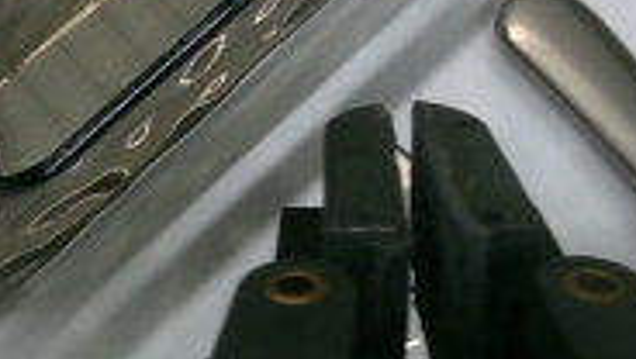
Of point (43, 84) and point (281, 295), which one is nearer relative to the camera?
point (281, 295)

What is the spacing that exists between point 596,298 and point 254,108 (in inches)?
3.43

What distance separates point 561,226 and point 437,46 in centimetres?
4.0

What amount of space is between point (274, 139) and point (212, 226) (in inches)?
0.77

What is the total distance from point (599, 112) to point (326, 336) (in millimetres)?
91

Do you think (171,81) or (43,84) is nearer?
(171,81)

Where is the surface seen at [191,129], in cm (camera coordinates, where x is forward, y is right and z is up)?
(14.3, -2.4, 1.0)

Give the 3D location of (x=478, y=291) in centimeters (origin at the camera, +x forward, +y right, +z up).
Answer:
(7.5, 1.6, -1.1)

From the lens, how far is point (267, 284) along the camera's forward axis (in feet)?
0.23

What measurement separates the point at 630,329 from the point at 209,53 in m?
0.08

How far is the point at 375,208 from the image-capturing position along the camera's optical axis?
7.9 cm

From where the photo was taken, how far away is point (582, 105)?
0.14m

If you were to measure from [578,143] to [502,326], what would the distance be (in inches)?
2.76

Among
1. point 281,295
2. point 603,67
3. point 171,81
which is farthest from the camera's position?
point 603,67

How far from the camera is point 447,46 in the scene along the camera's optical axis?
0.14m

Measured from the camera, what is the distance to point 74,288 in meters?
0.14

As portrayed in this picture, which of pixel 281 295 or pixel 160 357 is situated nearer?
pixel 281 295

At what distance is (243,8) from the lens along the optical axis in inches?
4.47

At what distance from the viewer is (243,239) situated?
139 millimetres

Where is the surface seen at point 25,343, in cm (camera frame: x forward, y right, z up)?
(14.0, -5.3, -2.9)

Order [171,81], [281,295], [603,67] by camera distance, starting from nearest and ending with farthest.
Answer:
1. [281,295]
2. [171,81]
3. [603,67]

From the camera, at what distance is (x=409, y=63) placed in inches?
5.56

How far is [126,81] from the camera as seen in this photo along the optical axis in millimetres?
143
